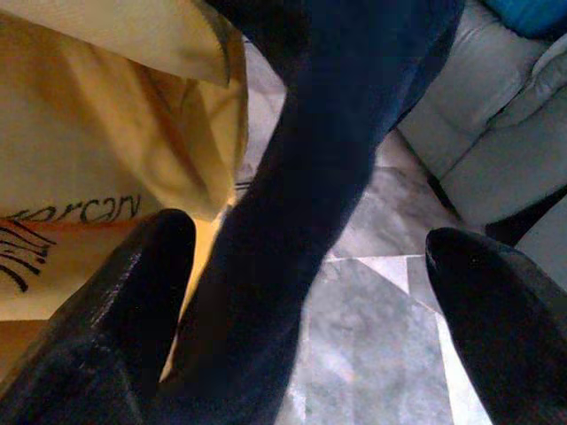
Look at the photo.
> From the camera, how far is the point at (x=273, y=413)? A rough figure will do. Reply in plain English.
9 cm from the camera.
> Which has the lower depth value, the point at (x=405, y=385) or the point at (x=381, y=231)? Reply in plain English.
The point at (x=405, y=385) is closer to the camera.
> Please tell me the depth of the point at (x=75, y=197) as seen from the camera. A rough figure will do. Reply in plain English.
Somewhere near 12 cm.
> Work out how far the point at (x=26, y=242) is from the point at (x=508, y=121). A rough figure will do. Reply in plain English.
~93 cm
> Tell me if the point at (x=508, y=121) is nearer to the camera than 140 cm. Answer yes or no.
Yes.
